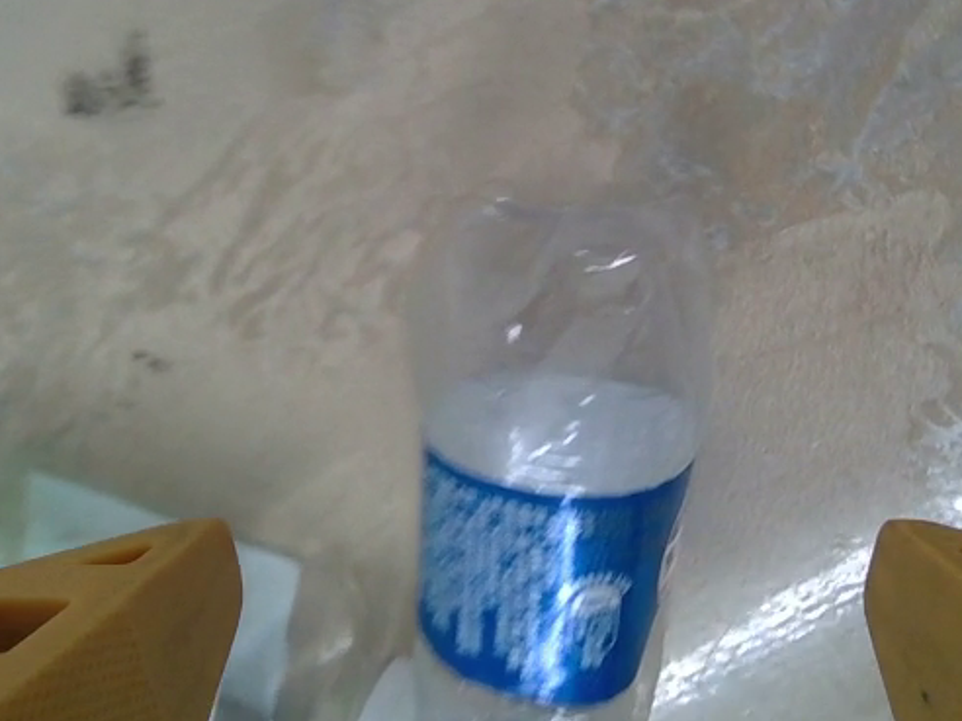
Getting the TCP in line with the Pocari Sweat bottle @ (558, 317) takes 1 mm right and 9 mm up.
Measured along the approach axis, the fingertips are short of the Pocari Sweat bottle by 43 mm.
